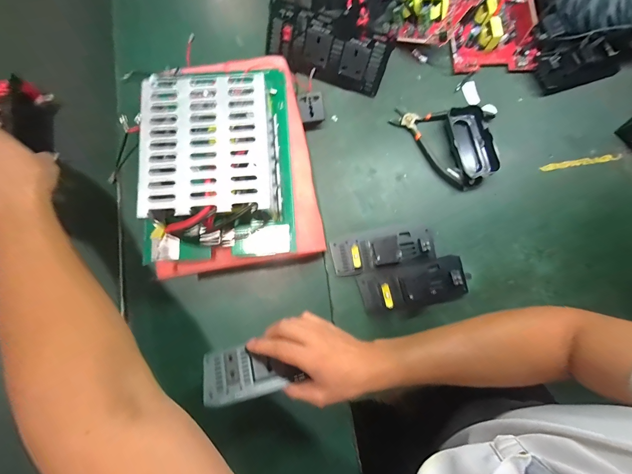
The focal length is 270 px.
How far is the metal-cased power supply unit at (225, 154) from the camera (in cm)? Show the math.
Endpoints: (208, 73), (208, 258)
True size ≈ 22.2 cm
Size in pixels = 258 - 73 = 185 px
Depth = focal length × true size / size in pixels = 270 × 22.2 / 185 = 32.4 cm
